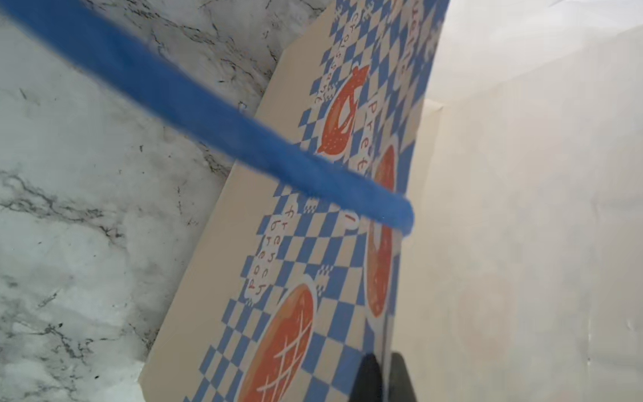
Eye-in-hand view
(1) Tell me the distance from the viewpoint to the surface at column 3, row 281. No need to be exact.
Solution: The surface at column 3, row 281 sits about 28cm away.
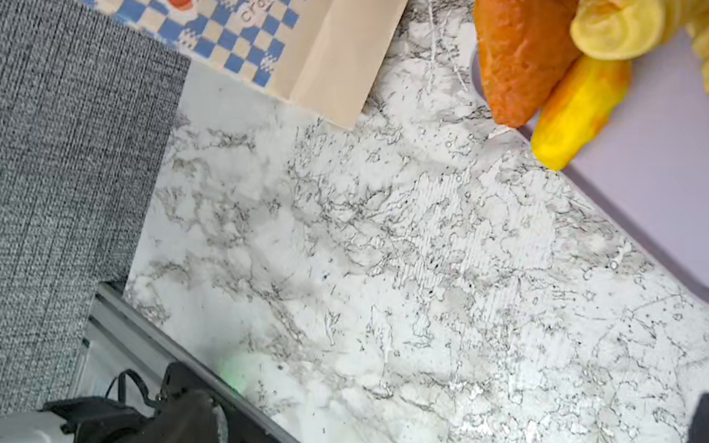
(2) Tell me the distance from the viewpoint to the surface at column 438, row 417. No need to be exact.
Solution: The surface at column 438, row 417 sits about 40cm away.
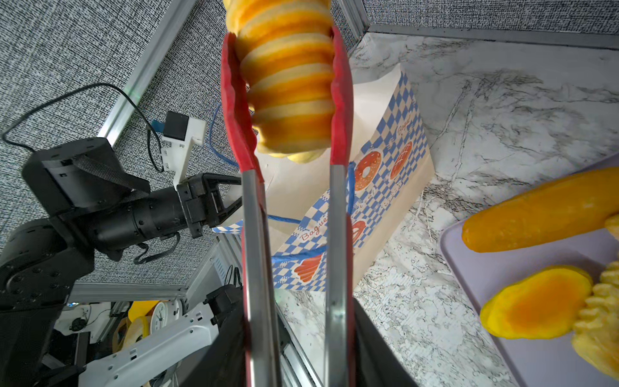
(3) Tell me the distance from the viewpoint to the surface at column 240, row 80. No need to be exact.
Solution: The surface at column 240, row 80 sits about 10cm away.
